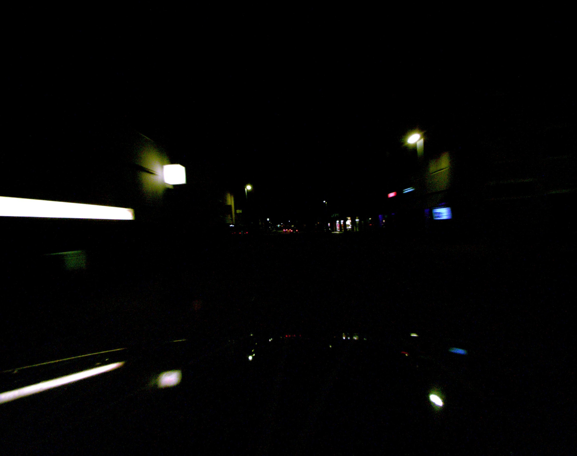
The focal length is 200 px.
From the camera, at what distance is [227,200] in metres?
19.7

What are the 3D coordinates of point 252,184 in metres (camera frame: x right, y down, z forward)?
(-8.61, -10.46, 46.47)

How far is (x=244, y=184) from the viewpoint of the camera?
3090 centimetres

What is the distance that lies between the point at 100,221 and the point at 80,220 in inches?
22.3

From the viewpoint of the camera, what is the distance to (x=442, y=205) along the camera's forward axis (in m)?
12.2

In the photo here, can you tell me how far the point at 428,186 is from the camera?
1299 centimetres

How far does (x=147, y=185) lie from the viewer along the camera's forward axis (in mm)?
8158

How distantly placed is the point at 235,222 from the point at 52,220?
18.0 meters

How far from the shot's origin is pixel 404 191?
15663mm

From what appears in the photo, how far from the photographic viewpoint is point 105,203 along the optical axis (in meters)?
6.30

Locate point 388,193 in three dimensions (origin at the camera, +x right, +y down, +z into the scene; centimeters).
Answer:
(911, -342, 1875)

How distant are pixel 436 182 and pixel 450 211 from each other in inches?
84.9

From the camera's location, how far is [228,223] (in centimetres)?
1955

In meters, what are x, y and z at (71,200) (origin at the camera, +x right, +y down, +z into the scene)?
(-2.27, -0.31, 2.10)

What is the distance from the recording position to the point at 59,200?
2.01 metres
